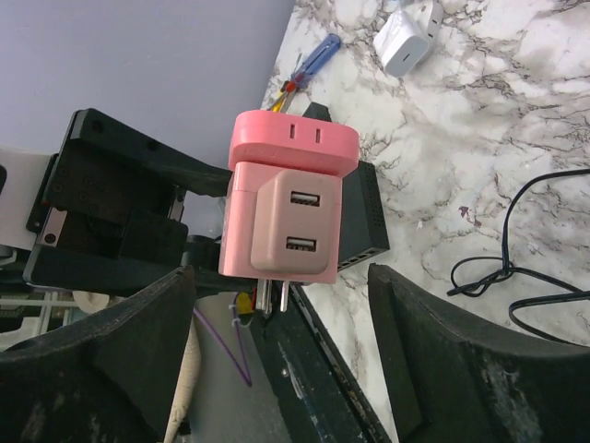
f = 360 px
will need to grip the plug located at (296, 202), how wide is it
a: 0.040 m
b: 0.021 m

a: 0.040 m

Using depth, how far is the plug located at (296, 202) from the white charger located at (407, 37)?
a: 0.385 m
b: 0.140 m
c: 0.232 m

c: 0.232 m

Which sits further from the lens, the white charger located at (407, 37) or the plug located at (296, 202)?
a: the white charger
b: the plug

a: the white charger

